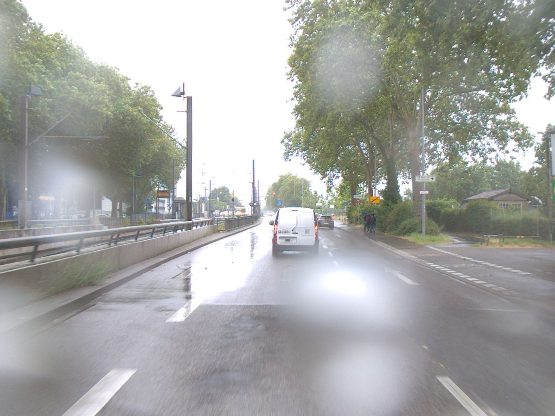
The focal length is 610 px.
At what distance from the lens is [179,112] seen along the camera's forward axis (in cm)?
2991

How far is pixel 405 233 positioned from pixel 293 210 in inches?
801

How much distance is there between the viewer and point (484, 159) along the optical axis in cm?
4245

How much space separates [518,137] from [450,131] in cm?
459

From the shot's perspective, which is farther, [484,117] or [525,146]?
[484,117]

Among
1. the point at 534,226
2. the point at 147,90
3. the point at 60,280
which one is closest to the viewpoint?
the point at 60,280

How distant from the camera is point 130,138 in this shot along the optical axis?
72.5 meters

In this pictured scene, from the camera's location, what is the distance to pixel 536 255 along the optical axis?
22.1 meters

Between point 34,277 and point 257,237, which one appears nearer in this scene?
point 34,277

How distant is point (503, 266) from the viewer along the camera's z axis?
724 inches

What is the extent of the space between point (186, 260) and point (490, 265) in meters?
9.43

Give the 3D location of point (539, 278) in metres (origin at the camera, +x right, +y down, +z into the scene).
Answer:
(6.36, 1.64, 14.67)

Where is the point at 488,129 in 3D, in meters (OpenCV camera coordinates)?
(14.95, -5.27, 42.90)

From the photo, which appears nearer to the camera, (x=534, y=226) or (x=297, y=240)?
(x=297, y=240)

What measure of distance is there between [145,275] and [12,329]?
7179 millimetres

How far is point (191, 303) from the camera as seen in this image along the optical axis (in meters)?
10.5

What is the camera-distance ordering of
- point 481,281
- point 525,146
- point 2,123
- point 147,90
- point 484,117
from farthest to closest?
point 147,90 > point 2,123 > point 484,117 > point 525,146 > point 481,281

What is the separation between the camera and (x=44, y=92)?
157 feet

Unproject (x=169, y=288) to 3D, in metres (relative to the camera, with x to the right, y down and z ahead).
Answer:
(-2.16, 1.53, 12.26)

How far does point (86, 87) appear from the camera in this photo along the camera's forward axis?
59.6m

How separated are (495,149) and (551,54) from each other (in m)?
33.3

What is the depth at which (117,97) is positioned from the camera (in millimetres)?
72507

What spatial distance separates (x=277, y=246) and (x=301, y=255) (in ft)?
2.99
